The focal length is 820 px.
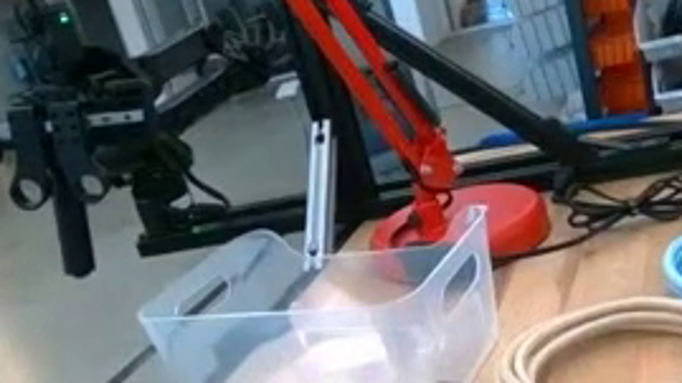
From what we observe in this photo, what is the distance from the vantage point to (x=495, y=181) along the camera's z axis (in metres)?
0.771

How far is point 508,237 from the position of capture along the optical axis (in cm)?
62.2

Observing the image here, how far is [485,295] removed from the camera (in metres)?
0.493

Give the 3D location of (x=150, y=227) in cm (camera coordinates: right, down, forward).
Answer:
(-21.4, 4.2, 92.7)

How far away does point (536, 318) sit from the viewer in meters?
0.518

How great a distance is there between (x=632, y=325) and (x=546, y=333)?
5.0cm

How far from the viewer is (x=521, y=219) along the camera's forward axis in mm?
634

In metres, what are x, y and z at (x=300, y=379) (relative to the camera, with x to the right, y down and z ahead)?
(-0.023, 0.107, 0.457)

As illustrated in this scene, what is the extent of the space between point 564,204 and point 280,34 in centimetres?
29.6

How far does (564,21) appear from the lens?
2.739m

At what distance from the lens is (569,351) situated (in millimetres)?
466

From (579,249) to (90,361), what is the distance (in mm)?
2789

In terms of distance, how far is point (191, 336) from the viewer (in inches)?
19.13

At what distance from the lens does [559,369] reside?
450 millimetres

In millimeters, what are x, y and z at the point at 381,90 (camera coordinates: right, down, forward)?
(31, -76, 637)

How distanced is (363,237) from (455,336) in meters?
0.328
